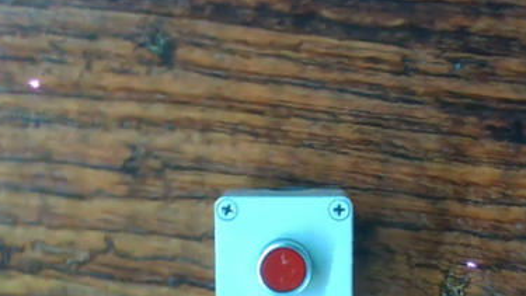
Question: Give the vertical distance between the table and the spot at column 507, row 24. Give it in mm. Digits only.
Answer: 0

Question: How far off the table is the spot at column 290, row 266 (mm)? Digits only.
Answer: 95

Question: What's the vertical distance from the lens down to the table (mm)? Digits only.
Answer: 419

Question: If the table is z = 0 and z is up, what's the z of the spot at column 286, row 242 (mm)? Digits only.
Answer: 91

